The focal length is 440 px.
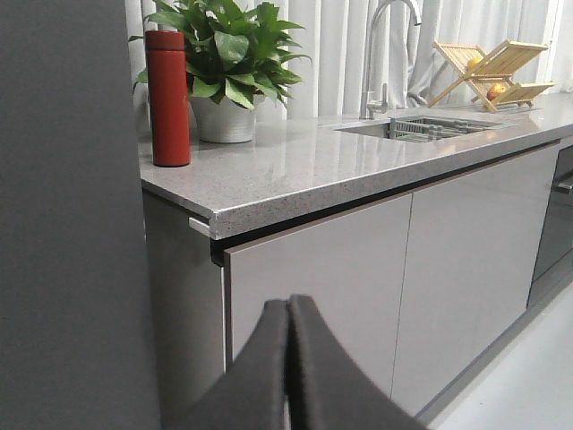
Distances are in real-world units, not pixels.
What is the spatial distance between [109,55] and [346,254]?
0.523 metres

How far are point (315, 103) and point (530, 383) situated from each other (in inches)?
48.62

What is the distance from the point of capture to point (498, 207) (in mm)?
1306

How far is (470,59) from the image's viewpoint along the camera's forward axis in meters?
2.067

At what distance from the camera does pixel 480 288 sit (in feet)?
4.487

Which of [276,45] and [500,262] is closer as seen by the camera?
[276,45]

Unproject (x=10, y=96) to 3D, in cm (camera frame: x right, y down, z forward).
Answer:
(-27.8, -10.9, 43.9)

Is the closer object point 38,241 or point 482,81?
point 38,241

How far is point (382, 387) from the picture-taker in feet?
3.512

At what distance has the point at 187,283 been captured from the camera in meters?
0.729

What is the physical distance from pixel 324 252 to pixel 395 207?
222 millimetres

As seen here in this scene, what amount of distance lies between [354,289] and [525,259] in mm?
1029

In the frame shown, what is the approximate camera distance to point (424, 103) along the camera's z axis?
2118 millimetres

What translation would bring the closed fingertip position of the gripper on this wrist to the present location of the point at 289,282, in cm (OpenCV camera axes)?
(-0.1, 9.7, 61.7)

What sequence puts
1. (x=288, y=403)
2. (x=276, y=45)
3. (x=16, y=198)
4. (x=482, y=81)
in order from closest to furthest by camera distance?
(x=288, y=403)
(x=16, y=198)
(x=276, y=45)
(x=482, y=81)

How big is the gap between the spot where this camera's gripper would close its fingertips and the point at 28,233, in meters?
0.456

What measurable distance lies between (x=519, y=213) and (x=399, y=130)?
0.481 metres

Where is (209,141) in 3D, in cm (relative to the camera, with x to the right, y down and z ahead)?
(-20.1, -16.0, 110.2)

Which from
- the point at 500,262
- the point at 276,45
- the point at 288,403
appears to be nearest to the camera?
the point at 288,403

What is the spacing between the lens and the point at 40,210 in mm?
481

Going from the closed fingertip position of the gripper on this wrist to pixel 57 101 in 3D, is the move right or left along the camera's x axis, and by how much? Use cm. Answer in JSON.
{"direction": "left", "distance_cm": 24.9}

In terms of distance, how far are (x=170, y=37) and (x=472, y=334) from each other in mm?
1247

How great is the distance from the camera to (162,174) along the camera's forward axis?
2.563ft

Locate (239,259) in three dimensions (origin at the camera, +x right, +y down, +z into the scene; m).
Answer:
(-0.075, 0.080, 0.649)

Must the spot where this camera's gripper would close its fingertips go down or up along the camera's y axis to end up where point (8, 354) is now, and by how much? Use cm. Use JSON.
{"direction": "down", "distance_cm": 13.4}

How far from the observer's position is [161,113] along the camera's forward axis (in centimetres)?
79.6

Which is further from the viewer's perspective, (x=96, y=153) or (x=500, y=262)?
(x=500, y=262)
